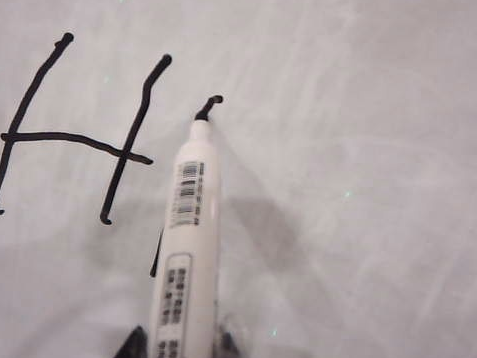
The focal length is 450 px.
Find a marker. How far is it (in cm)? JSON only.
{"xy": [183, 328], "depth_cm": 9.3}
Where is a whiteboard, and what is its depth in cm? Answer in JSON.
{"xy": [365, 56], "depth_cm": 14.6}
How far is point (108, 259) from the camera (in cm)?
18.6
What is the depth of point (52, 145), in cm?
17.4
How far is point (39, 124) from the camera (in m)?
0.172
